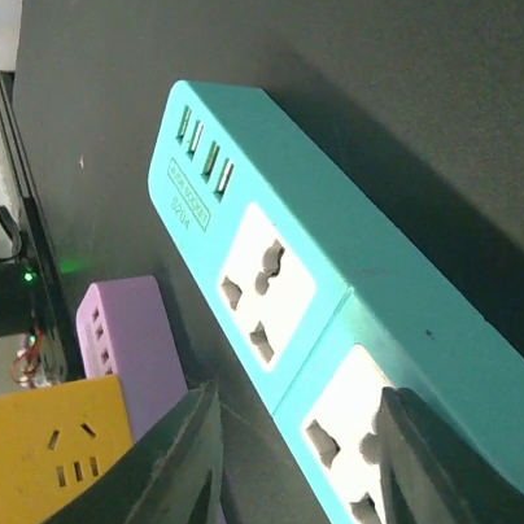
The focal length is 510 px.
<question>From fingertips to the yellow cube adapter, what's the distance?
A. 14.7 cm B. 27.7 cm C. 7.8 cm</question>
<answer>A. 14.7 cm</answer>
